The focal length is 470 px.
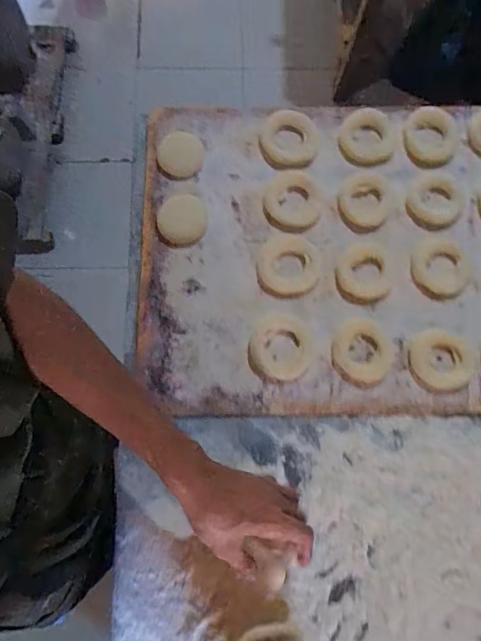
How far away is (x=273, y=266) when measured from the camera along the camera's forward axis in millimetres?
599

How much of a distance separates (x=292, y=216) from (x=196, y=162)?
152 millimetres

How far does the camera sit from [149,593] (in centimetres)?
50.5

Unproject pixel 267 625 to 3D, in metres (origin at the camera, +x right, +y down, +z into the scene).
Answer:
(0.027, 0.313, 0.486)

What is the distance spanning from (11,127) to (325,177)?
144.8cm

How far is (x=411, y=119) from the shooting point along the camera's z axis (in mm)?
647

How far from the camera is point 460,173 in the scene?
626 mm

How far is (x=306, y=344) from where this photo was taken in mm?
574

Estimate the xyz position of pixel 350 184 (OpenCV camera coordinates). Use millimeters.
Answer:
(145, -180, 626)

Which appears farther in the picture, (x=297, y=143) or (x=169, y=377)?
(x=297, y=143)

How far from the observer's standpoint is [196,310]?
1.923 feet

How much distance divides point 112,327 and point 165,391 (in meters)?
0.109

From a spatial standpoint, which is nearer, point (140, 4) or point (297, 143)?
point (297, 143)

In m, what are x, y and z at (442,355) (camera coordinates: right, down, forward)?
(0.243, 0.042, 0.570)

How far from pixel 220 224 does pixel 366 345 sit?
0.791 feet

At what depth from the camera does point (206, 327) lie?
582 millimetres

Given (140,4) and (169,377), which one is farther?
(140,4)

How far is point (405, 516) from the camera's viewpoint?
53.2 cm

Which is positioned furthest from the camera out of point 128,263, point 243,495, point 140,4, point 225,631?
point 140,4

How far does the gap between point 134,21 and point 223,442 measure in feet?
7.230

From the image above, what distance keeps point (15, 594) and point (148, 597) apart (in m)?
0.140

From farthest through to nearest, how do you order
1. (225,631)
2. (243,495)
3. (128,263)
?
(128,263), (225,631), (243,495)

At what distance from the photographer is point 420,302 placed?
58.9 centimetres
